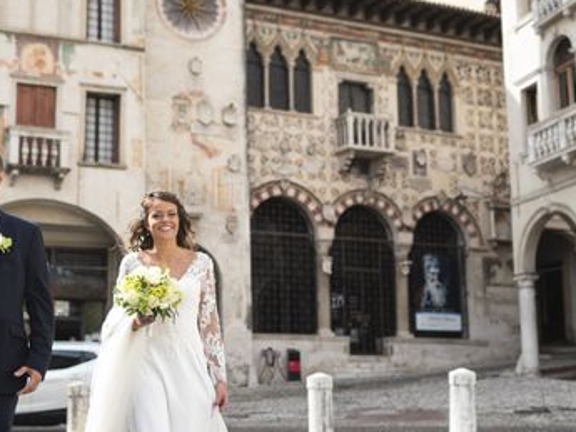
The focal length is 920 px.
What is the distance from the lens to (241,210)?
84.6ft

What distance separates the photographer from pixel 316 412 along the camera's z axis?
10471 millimetres

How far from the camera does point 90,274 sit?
79.3 feet

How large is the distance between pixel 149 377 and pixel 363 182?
79.3 ft

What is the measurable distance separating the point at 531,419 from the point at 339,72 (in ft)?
48.0

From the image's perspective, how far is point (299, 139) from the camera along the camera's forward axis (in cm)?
2761

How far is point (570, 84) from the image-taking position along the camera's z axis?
79.2ft

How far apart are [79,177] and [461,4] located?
19432 mm

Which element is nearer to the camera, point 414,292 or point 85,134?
point 85,134

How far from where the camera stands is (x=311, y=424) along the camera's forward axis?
34.7ft

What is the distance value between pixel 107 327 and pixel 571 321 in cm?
2739

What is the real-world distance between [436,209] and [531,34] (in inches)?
250

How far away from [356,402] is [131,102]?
9962 millimetres

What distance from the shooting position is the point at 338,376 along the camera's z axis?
86.6 ft

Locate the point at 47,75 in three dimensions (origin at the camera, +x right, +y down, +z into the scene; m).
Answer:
(-6.28, -3.67, 23.70)

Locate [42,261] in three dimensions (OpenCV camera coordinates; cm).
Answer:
(-114, 21, 417)

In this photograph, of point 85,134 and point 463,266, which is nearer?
point 85,134

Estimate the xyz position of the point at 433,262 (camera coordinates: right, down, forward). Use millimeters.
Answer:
(4508, 1474, 29128)

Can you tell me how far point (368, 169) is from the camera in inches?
1124

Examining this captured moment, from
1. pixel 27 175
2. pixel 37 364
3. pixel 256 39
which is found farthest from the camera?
pixel 256 39

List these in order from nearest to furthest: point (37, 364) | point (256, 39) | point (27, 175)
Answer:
point (37, 364) → point (27, 175) → point (256, 39)

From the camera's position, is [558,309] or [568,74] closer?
[568,74]

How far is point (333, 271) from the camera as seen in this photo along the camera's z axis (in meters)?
27.5
